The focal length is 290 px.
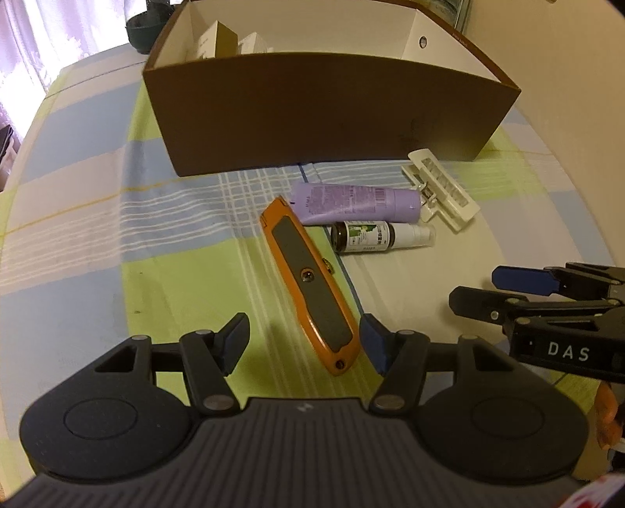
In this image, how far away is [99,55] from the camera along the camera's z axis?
1.200 feet

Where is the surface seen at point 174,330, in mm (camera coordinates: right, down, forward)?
(-95, 58, 191)

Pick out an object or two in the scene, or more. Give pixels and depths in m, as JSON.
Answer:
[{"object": "purple tube", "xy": [356, 201], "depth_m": 0.233}, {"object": "orange utility knife", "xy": [309, 285], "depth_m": 0.202}, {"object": "brown box", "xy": [332, 117], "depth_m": 0.225}]

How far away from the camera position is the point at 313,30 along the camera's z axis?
1.126ft

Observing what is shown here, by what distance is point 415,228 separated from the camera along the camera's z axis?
9.05 inches

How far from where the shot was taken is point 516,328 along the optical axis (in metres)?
0.101

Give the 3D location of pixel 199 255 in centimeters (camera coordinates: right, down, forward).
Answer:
(-8.4, 0.5, 22.0)

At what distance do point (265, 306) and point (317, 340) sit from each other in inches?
1.82

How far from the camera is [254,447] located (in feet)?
0.152

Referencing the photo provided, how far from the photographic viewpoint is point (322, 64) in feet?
0.573

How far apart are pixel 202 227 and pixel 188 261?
3.2 centimetres

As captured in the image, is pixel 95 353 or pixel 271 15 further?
pixel 271 15

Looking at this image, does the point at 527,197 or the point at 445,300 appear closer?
the point at 445,300

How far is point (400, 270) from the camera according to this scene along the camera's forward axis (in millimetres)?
232

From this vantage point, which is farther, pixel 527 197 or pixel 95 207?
pixel 527 197

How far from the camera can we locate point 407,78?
0.630 ft

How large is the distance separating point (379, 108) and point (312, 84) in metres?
0.064

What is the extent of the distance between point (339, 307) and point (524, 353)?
0.125 metres
